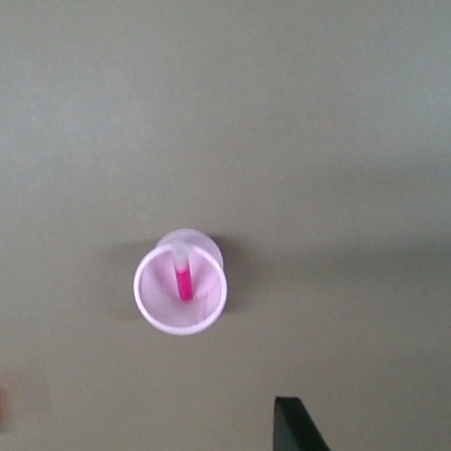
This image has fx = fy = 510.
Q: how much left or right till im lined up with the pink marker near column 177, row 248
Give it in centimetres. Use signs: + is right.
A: 2.9
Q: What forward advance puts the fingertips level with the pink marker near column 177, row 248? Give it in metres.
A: 0.314
